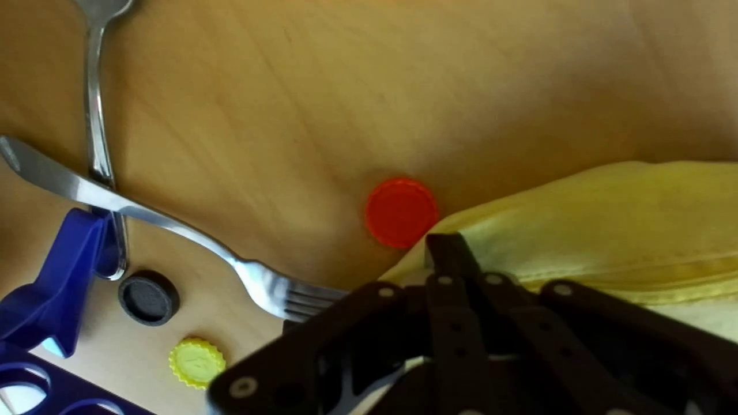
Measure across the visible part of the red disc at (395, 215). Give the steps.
Actual span ~ 3.1 cm
Edges: (374, 237), (424, 187)
Span in pixels = sqrt((424 - 374)**2 + (237 - 187)**2) = 71 px
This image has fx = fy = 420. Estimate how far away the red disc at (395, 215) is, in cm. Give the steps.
Depth = focal length * actual span / span in pixels = 420 * 3.1 / 71 = 18.3 cm
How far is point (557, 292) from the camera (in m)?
0.119
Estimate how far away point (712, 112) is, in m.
0.151
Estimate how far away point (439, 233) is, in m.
0.166
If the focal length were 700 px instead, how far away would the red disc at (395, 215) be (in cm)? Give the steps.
Depth = focal length * actual span / span in pixels = 700 * 3.1 / 71 = 30.6 cm
